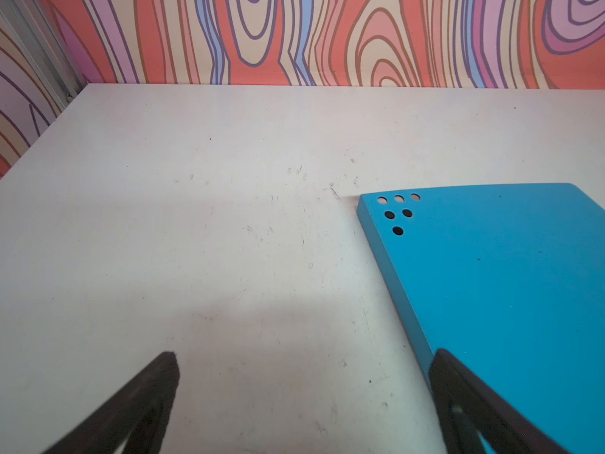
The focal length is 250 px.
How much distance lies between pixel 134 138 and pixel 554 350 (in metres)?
0.39

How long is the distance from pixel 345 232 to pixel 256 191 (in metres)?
0.09

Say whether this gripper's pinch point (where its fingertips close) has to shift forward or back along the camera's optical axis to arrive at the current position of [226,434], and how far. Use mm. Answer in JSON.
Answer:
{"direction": "forward", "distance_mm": 36}

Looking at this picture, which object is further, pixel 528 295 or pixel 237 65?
pixel 237 65

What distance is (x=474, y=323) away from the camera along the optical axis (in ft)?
0.51

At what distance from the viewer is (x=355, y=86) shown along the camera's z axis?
1.345 feet

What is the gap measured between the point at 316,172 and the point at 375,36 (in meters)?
0.25

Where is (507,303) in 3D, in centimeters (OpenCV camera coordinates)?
(13.0, 4.5, 16.4)

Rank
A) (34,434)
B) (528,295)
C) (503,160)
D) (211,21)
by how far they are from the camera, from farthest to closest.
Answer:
(211,21)
(503,160)
(528,295)
(34,434)

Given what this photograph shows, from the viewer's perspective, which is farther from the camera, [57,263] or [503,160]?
[503,160]

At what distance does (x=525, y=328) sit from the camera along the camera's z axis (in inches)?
6.11

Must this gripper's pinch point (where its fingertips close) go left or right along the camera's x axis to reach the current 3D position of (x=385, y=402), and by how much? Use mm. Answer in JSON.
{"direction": "right", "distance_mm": 48}

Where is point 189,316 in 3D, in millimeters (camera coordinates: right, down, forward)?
(-73, 54, 164)

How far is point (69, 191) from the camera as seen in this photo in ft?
0.73

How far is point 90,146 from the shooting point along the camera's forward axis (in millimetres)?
261

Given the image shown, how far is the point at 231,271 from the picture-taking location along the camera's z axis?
0.18 metres

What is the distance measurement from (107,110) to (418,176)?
1.219 feet

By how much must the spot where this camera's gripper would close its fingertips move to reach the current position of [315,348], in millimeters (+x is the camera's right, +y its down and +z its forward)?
(10, 20, 62)

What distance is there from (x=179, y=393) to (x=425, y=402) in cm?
13.7

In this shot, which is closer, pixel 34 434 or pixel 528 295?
pixel 34 434

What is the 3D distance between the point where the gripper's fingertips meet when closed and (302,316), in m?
0.07

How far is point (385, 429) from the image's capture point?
136 millimetres

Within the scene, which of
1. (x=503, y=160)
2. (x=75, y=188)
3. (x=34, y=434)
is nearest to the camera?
(x=34, y=434)

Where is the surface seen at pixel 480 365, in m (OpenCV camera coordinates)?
(0.096, 0.070, 0.140)

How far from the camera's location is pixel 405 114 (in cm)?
33.4

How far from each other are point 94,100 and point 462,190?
17.14 inches

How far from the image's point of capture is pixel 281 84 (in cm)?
39.7
